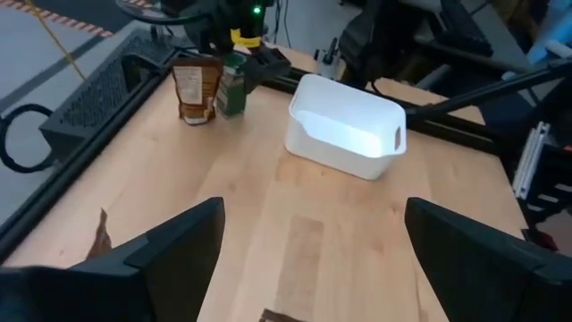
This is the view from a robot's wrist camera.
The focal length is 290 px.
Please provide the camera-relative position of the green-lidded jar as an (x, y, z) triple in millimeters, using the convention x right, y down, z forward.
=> (-96, -116, 487)
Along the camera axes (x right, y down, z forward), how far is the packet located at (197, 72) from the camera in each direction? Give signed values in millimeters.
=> (-137, -139, 437)
